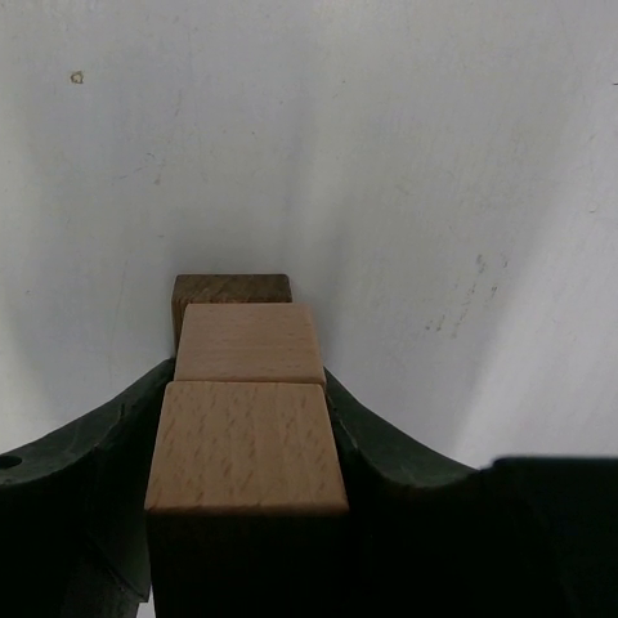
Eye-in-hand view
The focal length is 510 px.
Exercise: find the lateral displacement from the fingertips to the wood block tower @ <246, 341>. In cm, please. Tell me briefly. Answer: 0.3 cm right.
